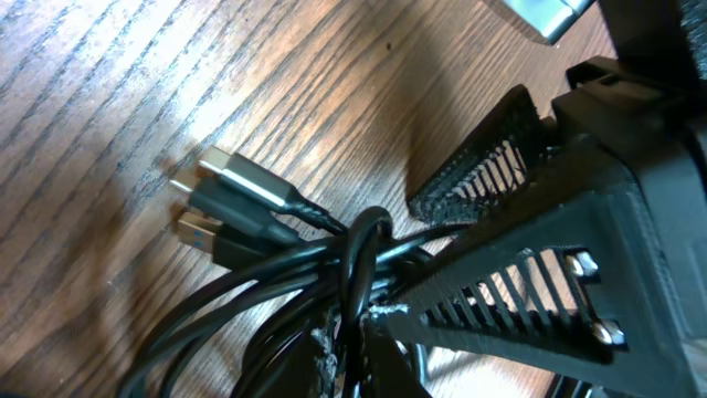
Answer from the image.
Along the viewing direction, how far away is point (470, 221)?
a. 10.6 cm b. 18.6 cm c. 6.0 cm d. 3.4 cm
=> b. 18.6 cm
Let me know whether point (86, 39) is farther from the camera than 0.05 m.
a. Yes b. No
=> a. Yes
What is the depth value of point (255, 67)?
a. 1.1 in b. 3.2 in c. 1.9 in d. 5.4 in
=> d. 5.4 in
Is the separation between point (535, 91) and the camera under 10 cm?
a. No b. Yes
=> a. No
